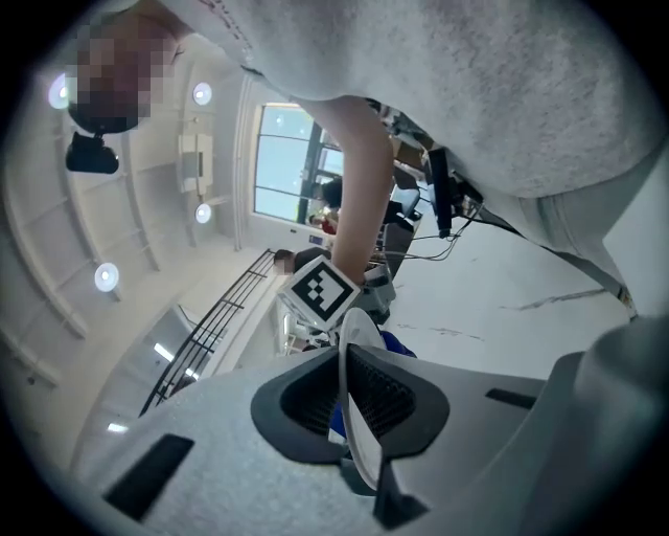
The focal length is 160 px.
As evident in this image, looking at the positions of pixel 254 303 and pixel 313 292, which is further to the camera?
pixel 254 303

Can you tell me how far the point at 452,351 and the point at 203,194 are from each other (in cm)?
546.0

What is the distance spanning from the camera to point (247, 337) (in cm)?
287.9

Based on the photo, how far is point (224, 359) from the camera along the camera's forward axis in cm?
236.0

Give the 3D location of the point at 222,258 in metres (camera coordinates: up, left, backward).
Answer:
(0.335, 3.943, -4.607)

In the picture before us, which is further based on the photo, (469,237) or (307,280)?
(469,237)

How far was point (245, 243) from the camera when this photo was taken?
5408 mm

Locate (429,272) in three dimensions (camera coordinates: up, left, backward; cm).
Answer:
(-1.7, -33.4, -54.8)

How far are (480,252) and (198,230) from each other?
6.469m

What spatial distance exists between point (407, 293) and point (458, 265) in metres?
0.273

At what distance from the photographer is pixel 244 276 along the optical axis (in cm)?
428.8

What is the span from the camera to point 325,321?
159 millimetres

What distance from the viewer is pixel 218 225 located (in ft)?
16.320

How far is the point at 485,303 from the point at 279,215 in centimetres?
578.8

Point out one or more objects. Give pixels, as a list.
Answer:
- white plate [353, 333]

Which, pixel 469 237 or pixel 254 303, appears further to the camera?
pixel 254 303

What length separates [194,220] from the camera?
390.4cm

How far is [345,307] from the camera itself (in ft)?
0.563
